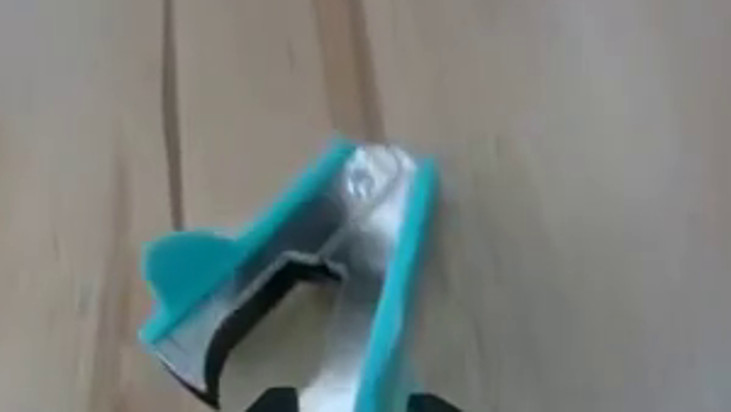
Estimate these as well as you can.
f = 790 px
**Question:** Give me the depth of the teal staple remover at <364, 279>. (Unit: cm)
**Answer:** 14.0 cm

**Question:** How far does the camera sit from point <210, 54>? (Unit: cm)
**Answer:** 18.3 cm

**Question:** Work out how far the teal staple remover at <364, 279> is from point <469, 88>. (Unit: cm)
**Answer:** 4.5 cm

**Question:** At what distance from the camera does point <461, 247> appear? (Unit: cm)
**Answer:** 14.5 cm

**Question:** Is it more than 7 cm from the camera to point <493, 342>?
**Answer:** Yes

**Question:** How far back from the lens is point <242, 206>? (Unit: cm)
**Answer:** 16.2 cm

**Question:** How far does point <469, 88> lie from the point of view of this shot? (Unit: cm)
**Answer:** 16.0 cm

